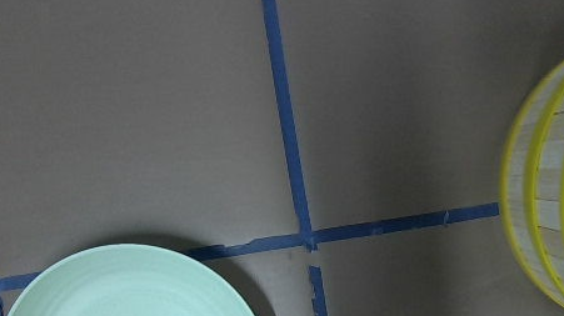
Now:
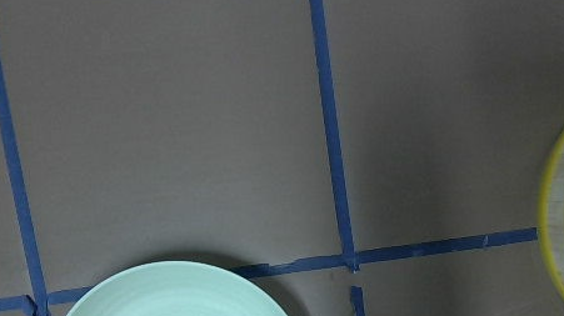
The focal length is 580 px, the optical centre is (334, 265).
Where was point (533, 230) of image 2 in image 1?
[494, 205]
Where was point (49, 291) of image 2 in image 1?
out of view
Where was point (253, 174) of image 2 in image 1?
[204, 152]
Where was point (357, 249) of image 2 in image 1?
[314, 228]
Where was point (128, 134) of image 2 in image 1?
[72, 113]
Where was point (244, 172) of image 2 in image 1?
[195, 151]
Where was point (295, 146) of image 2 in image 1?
[247, 123]
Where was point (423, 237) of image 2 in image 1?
[382, 215]
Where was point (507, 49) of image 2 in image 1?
[465, 16]
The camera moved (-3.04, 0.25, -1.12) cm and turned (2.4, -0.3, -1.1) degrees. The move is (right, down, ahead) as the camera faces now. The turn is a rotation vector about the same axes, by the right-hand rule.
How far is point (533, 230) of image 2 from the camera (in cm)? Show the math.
Same point in image 1: (494, 205)
Lens distortion: small
Without the rotation = (494, 205) rotated by (-2.4, 0.3, 1.1) degrees = (498, 232)
Disparity in x = 498 - 533 = -35 px
Pixels from centre = 498 - 334 = 164 px
Depth = (focal length * move right - pixels from centre * move ahead) / disparity = (580 * (-3.04) - 164 * (-1.12)) / (-35) = (-1763.2 - (-183.68)) / (-35) = -1579.52 / (-35) = 45.1 cm
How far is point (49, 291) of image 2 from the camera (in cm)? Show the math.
Same point in image 1: out of view, so can't triangulate
Depth by eye ≈ 44.8 cm
